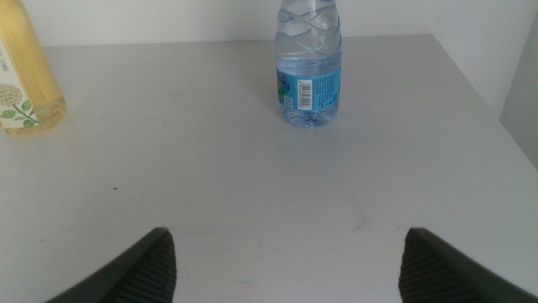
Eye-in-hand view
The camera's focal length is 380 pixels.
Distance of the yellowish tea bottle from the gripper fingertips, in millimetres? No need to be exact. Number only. 396
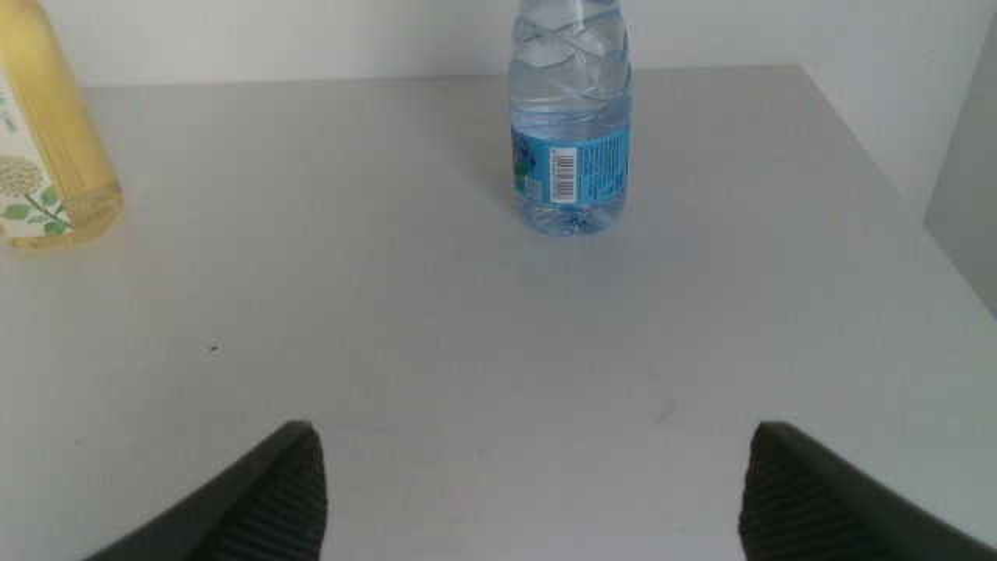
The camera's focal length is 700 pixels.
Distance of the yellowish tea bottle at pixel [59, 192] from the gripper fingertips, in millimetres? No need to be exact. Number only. 397
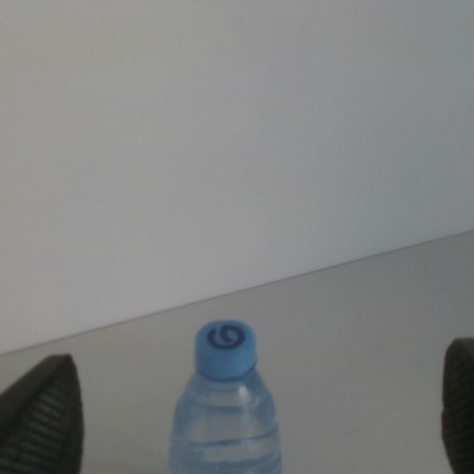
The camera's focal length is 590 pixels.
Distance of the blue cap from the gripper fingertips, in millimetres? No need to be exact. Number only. 197
